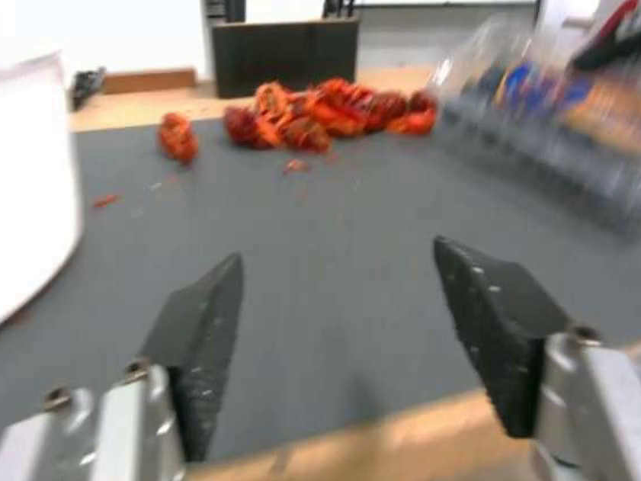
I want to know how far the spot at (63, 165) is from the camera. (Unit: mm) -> 186mm.
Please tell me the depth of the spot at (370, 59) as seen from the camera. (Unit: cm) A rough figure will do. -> 297cm.
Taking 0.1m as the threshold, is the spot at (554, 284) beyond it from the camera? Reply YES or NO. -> YES.
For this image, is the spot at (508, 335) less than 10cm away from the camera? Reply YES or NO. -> YES.
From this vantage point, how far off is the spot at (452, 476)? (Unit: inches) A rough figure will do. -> 6in.
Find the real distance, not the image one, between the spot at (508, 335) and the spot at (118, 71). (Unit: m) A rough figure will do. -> 0.70m.
